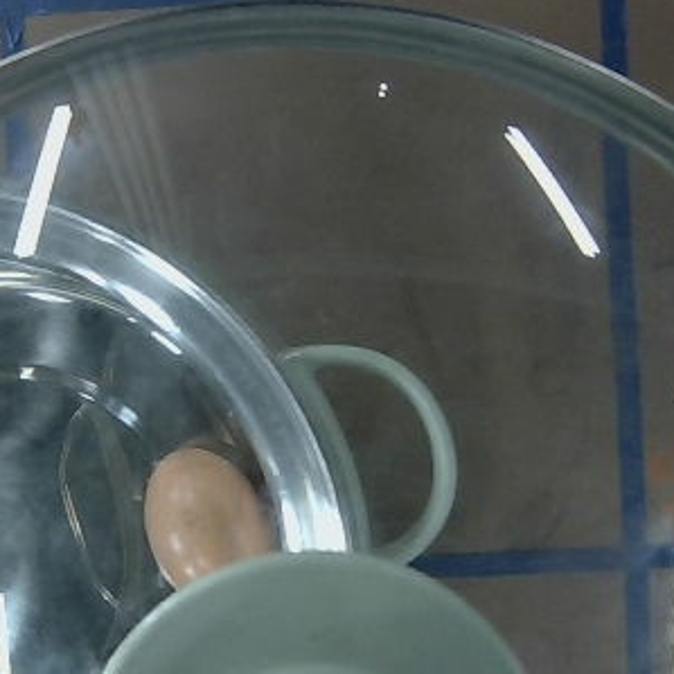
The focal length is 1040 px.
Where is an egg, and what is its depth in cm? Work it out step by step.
Pixel: (204, 517)
Endpoints: (146, 531), (253, 488)
Apparent size = sqrt((253 - 146)^2 + (531 - 488)^2) = 115 px
Actual size ≈ 3.2 cm
Distance = focal length * actual size / apparent size = 1040 * 3.2 / 115 = 28.9 cm
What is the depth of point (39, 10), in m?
0.424
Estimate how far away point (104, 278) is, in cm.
25.2
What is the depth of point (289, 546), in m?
0.280
